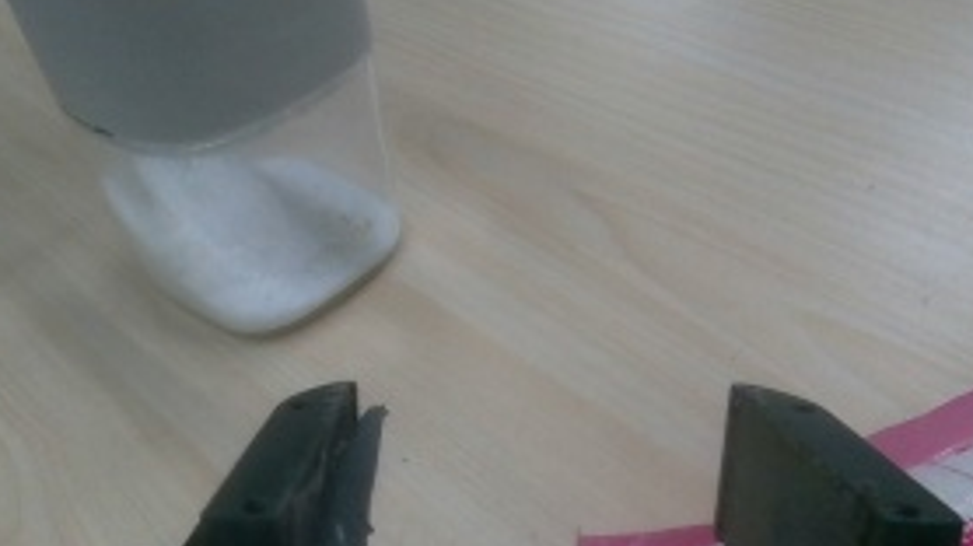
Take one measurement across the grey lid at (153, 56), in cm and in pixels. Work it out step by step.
Real size ≈ 7.3 cm
Edges: (36, 56), (358, 56)
Size in pixels = 358 - 36 = 322 px
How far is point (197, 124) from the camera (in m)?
0.169
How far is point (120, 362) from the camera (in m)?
0.224
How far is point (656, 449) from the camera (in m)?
0.194
